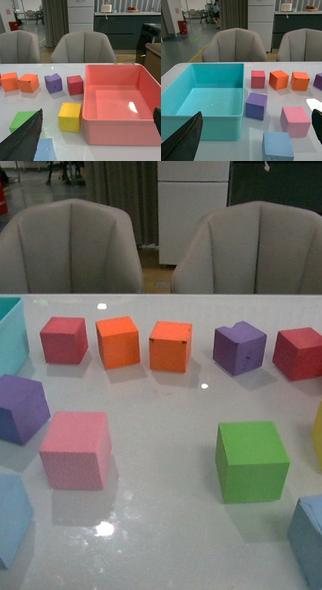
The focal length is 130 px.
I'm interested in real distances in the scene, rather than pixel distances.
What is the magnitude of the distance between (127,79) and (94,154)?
1.230ft

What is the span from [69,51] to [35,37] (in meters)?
0.29

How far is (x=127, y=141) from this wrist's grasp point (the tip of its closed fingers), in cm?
30.4

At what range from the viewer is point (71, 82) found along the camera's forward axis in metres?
0.54

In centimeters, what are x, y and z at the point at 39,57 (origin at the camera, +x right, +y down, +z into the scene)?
(-30.9, -17.4, 101.6)

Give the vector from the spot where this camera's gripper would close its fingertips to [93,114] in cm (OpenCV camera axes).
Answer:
(3.8, 9.5, 36.8)

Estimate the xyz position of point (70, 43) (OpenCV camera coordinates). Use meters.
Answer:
(-0.079, -0.287, 1.039)

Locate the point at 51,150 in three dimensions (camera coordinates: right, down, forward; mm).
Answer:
(-66, 159, 300)

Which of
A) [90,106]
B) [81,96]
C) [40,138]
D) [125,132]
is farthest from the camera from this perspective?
[81,96]

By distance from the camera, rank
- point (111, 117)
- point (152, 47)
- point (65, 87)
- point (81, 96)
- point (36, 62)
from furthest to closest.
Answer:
point (152, 47) > point (36, 62) > point (65, 87) > point (81, 96) > point (111, 117)

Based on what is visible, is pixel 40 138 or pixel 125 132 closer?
pixel 125 132

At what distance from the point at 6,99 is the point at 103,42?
75.2 centimetres

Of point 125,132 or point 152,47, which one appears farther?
point 152,47

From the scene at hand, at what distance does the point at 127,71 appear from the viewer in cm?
58.7

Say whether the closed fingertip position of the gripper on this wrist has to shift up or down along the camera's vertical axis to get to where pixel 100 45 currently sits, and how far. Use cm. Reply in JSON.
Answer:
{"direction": "up", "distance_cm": 29.1}

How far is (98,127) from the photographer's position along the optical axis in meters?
0.32

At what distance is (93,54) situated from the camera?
1.05m

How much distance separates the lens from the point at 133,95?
0.55 m

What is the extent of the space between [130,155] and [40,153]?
22.5cm

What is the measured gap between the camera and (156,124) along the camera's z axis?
0.10 meters

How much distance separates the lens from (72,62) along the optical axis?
1083 millimetres

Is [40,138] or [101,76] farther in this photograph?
[101,76]

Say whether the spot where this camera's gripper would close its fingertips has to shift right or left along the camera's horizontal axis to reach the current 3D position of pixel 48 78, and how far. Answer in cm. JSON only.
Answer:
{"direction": "left", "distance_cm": 14.3}

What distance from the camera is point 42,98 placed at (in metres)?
0.55

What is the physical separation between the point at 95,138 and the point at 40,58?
0.82m

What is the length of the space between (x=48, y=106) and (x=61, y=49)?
606 mm
